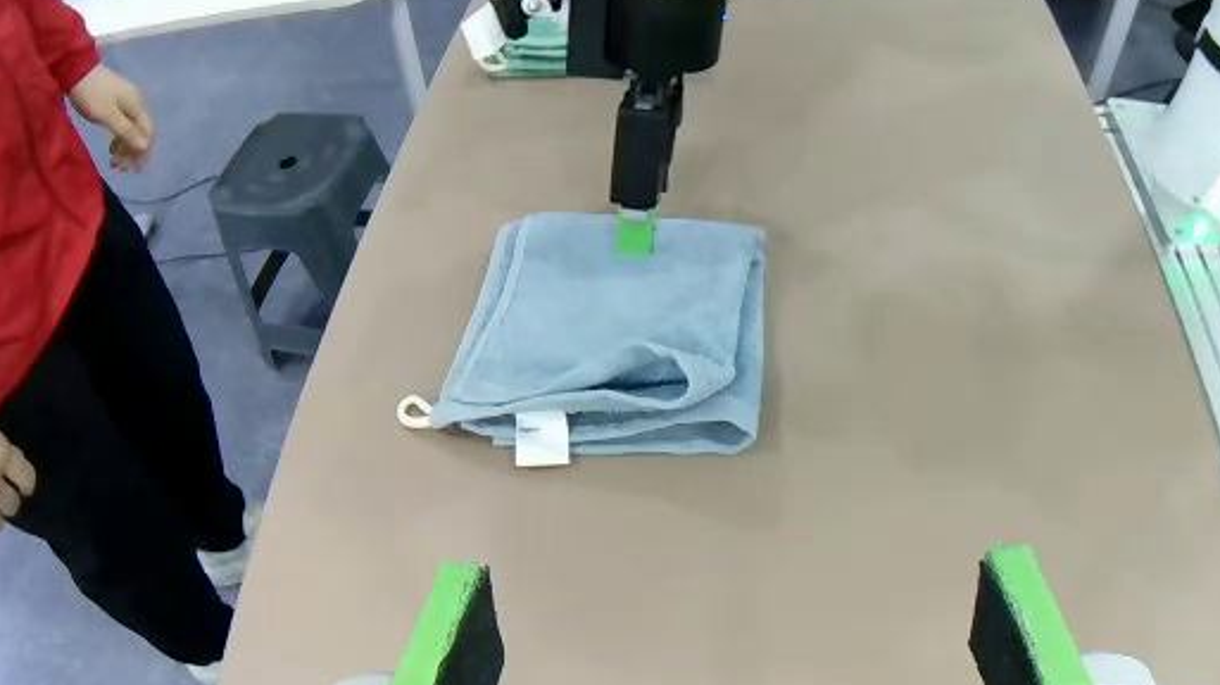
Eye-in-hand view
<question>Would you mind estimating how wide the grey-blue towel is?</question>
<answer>0.194 m</answer>
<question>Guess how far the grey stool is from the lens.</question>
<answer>1.296 m</answer>
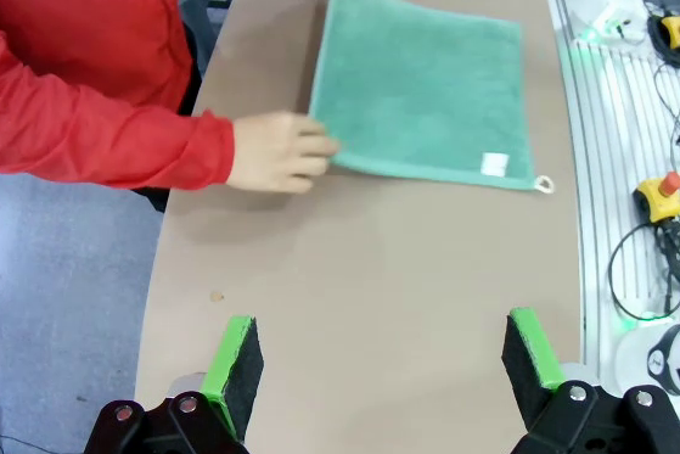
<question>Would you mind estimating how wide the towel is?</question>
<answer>0.332 m</answer>
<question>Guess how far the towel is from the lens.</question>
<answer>0.674 m</answer>
